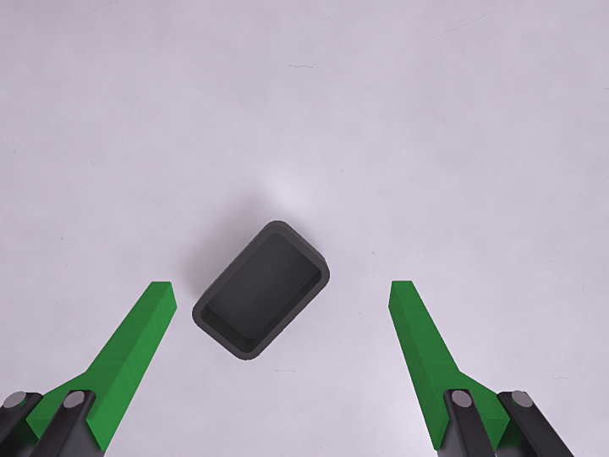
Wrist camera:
The tray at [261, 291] within 3.7 inches of the fingers' ends?
(A) No
(B) Yes
A
Quick check: fingertips to the spot at [99, 76], along the approach axis, how far?
(A) 7 inches
(B) 11 inches
A
Left of the end effector or right of it, where's the spot at [363, 113]?
(A) right
(B) left
A
to reach the spot at [99, 76] do the jaws go right?
(A) No
(B) Yes
A
Seen from my wrist camera, is the spot at [99, 76] above or below my line, and how far?
(A) down 3 inches
(B) up 3 inches
B
The spot at [39, 242], left or right of the fingertips, and how much?
(A) left 8 inches
(B) right 8 inches
A
Ignoring left-right and up-down, how far ahead of the fingers along the gripper's pointing direction is the spot at [39, 242]? Round it.
5 inches
